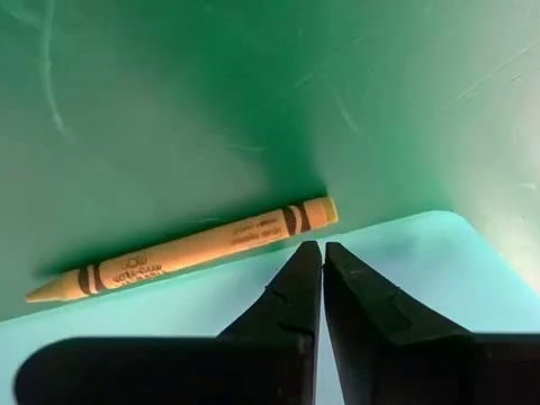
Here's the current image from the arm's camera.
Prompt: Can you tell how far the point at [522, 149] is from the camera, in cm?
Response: Approximately 11.2 cm.

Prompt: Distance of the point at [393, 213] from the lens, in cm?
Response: It's roughly 12.4 cm from the lens.

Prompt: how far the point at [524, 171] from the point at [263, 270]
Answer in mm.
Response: I get 97 mm.

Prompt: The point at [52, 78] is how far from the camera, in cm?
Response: I'd say 7.2 cm.

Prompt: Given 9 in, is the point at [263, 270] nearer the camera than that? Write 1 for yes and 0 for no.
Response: 1

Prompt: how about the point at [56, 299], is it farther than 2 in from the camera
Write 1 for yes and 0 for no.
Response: 1

